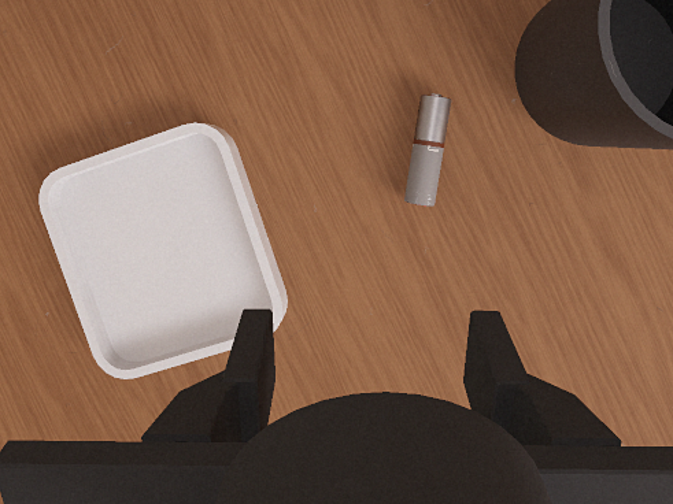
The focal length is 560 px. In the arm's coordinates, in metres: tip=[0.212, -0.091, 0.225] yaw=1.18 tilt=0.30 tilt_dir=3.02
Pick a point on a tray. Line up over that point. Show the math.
Tray: at (162, 248)
Where the gripper would land: (381, 248)
Offset right in the picture: about -0.109 m
Offset up in the picture: about -0.001 m
Picture right, in the arm's axes = (cos(yaw), sin(yaw)) = (cos(1.18), sin(1.18)) = (0.381, 0.925)
Picture up, in the arm's axes = (-sin(yaw), cos(yaw)) = (-0.925, 0.381)
Move = offset right * picture right + offset up * picture up = -0.109 * (0.381, 0.925) + (-0.001) * (-0.925, 0.381) = (-0.041, -0.101) m
Target = tip + move = (0.212, -0.091) + (-0.041, -0.101) = (0.171, -0.192) m
Distance to move = sqrt((-0.041)^2 + (-0.101)^2) = 0.109 m
Lined up already (within 0.02 m)? 0.109 >= 0.02, so no
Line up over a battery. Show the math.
Battery: at (428, 149)
Where the gripper would land: (381, 248)
Offset right in the picture: about 0.021 m
Offset up in the picture: about 0.049 m
Picture right, in the arm's axes = (cos(yaw), sin(yaw)) = (cos(1.18), sin(1.18)) = (0.381, 0.925)
Picture up, in the arm's axes = (-sin(yaw), cos(yaw)) = (-0.925, 0.381)
Move = offset right * picture right + offset up * picture up = 0.021 * (0.381, 0.925) + 0.049 * (-0.925, 0.381) = (-0.037, 0.038) m
Target = tip + move = (0.212, -0.091) + (-0.037, 0.038) = (0.175, -0.053) m
Distance to move = sqrt((-0.037)^2 + 0.038^2) = 0.053 m
Lined up already (within 0.02 m)? 0.053 >= 0.02, so no
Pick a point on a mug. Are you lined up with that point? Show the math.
Mug: at (669, 30)
Where the gripper would land: (381, 248)
Offset right in the picture: about 0.127 m
Offset up in the picture: about 0.102 m
Picture right, in the arm's axes = (cos(yaw), sin(yaw)) = (cos(1.18), sin(1.18)) = (0.381, 0.925)
Picture up, in the arm's axes = (-sin(yaw), cos(yaw)) = (-0.925, 0.381)
Move = offset right * picture right + offset up * picture up = 0.127 * (0.381, 0.925) + 0.102 * (-0.925, 0.381) = (-0.046, 0.156) m
Target = tip + move = (0.212, -0.091) + (-0.046, 0.156) = (0.166, 0.065) m
Distance to move = sqrt((-0.046)^2 + 0.156^2) = 0.163 m
Lined up (within 0.02 m)? 0.163 >= 0.02, so no
